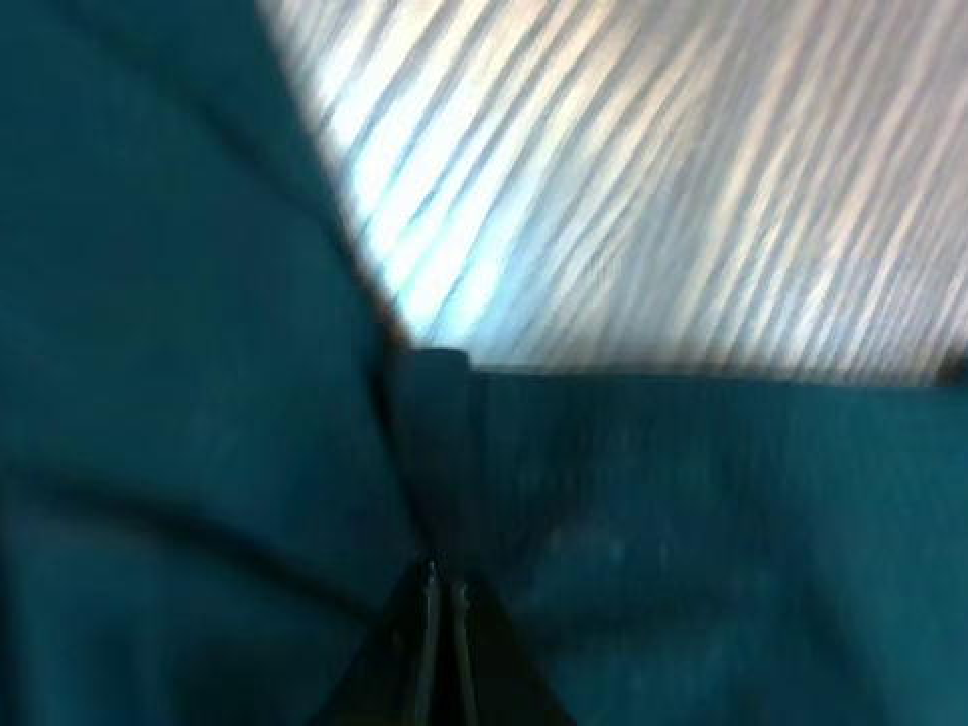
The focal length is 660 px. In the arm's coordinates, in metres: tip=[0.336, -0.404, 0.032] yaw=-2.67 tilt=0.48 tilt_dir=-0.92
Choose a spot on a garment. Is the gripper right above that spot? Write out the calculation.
Garment: at (140, 462)
Spot straight below the gripper: (459, 543)
Offset right in the image ~ -0.062 m
Offset up in the image ~ 0.015 m
Image right, in the arm's axes = (cos(yaw), sin(yaw)) = (cos(-2.67), sin(-2.67)) = (-0.891, -0.454)
Image up, in the arm's axes = (-sin(yaw), cos(yaw)) = (0.454, -0.891)
Move = offset right * image right + offset up * image up = -0.062 * (-0.891, -0.454) + 0.015 * (0.454, -0.891) = (0.062, 0.015) m
New position = tip + move = (0.336, -0.404) + (0.062, 0.015) = (0.398, -0.389) m
Distance to move = sqrt(0.062**2 + 0.015**2) = 0.064 m
Lined up (within 0.02 m)? 0.064 >= 0.02, so no
